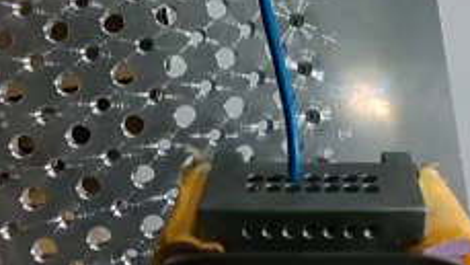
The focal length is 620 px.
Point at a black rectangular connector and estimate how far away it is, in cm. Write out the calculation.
Location: (356, 208)
Edge pixels: (202, 202), (423, 202)
Size in the image = 423 − 202 = 221 px
Physical size ≈ 3.8 cm
Depth = focal length × physical size ÷ size in the image = 620 × 3.8 ÷ 221 = 10.7 cm
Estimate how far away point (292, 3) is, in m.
0.248
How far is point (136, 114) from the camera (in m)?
0.237
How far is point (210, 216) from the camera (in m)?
0.104
